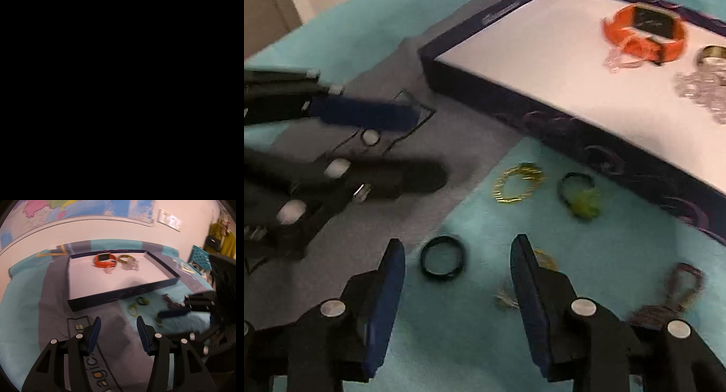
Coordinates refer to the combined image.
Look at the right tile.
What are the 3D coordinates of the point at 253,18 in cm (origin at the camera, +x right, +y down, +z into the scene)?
(-91.6, -69.6, 92.1)

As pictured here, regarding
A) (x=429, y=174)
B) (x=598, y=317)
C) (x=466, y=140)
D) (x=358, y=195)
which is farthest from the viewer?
(x=466, y=140)

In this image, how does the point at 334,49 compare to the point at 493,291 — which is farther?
the point at 334,49

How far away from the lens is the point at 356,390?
0.12m

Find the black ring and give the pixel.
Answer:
(444, 258)

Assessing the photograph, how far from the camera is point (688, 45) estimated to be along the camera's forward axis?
0.21 meters

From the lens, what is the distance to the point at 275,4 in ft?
3.16

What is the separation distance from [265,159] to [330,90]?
2.94 inches

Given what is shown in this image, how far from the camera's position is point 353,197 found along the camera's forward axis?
113 millimetres

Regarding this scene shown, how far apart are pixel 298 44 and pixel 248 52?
1.04m

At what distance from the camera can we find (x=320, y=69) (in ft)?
0.92

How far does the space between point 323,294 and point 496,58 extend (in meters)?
0.20

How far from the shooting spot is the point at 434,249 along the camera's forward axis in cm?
15.4

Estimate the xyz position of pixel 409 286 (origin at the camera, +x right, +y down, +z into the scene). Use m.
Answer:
(-0.034, 0.042, 0.144)

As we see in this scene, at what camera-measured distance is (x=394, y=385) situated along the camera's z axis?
117 mm

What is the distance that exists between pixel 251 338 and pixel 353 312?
0.093ft

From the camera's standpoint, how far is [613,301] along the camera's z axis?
127 mm

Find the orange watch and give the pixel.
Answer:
(647, 30)

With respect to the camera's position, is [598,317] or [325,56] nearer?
[598,317]
